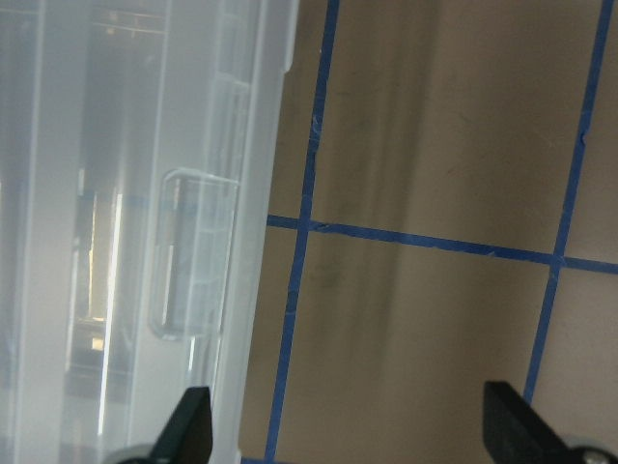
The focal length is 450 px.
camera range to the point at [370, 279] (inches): 16.4
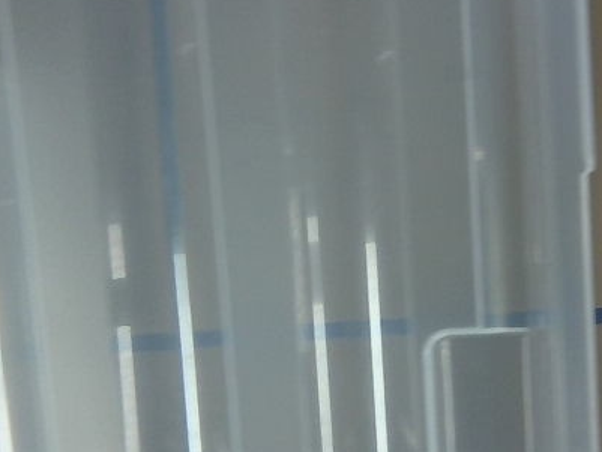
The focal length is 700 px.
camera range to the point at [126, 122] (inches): 16.2
